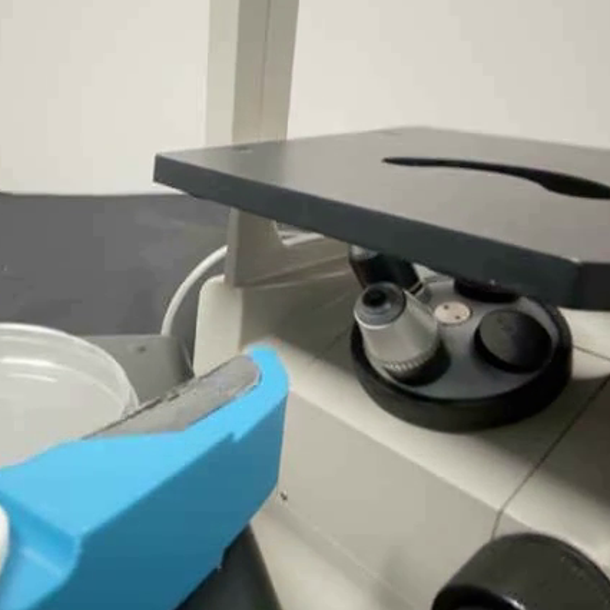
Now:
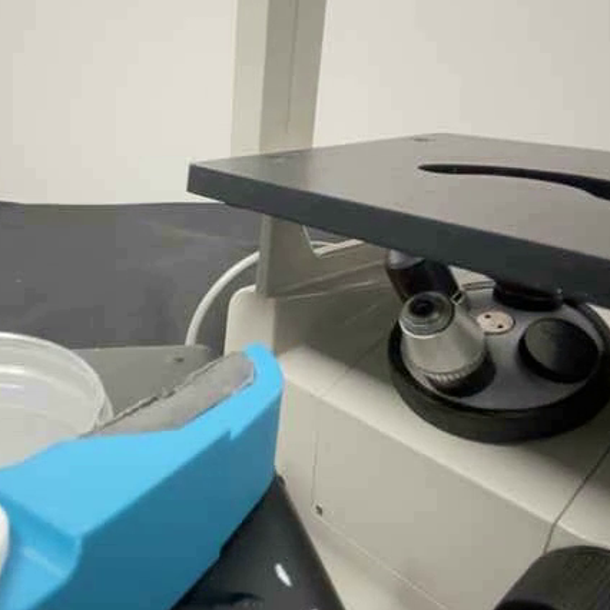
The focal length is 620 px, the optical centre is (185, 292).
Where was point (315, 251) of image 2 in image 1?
[284, 241]
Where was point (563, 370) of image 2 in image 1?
[516, 360]
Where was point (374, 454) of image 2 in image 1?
[335, 442]
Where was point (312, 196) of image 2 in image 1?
[274, 189]
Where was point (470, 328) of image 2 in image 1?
[422, 319]
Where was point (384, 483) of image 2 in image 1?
[344, 470]
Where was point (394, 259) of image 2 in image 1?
[356, 251]
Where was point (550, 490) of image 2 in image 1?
[499, 478]
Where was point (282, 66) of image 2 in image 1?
[254, 58]
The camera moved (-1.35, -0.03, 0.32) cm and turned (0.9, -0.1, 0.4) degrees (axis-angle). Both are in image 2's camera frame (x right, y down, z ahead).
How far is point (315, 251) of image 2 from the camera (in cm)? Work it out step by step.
In image 1: (284, 241)
Lens distortion: small
Without the rotation = (284, 241) rotated by (-0.9, 0.1, -0.4) degrees = (285, 250)
Disparity in x = 285 − 315 = -30 px
Pixels from centre = 285 − 185 = 100 px
Depth = (focal length × move right − pixels from centre × move ahead) / disparity = (620 × (-1.35) − 100 × 0.32) / (-30) = (-837 − 32) / (-30) = -869 / (-30) = 29.0 cm
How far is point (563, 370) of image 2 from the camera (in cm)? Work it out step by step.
In image 1: (516, 360)
Lens distortion: too large to triangulate
Estimated depth ≈ 22.1 cm
